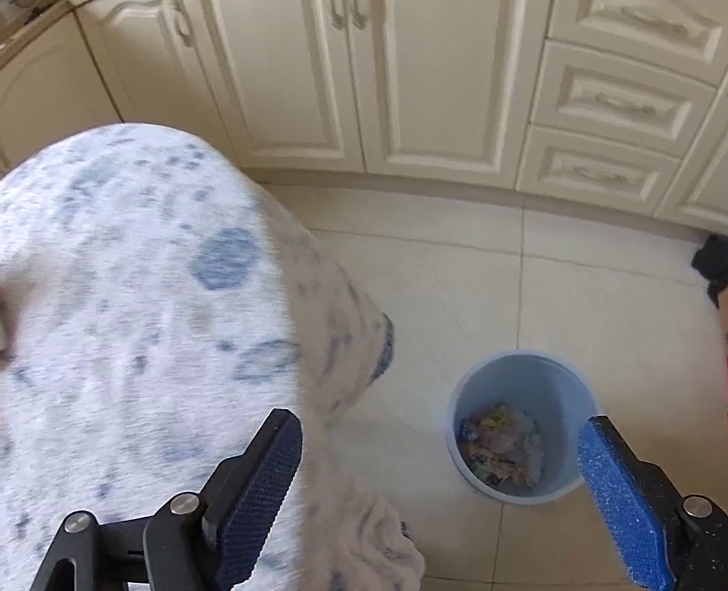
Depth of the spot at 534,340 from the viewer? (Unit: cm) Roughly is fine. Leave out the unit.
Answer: 89
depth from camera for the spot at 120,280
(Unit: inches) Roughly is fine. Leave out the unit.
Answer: 9
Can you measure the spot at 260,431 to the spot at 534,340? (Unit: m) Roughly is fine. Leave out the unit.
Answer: 0.89
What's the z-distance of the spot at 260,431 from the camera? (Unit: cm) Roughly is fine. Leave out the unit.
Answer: 10
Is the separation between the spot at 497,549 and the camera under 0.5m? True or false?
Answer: false
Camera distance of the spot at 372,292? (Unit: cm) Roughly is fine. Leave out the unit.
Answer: 101
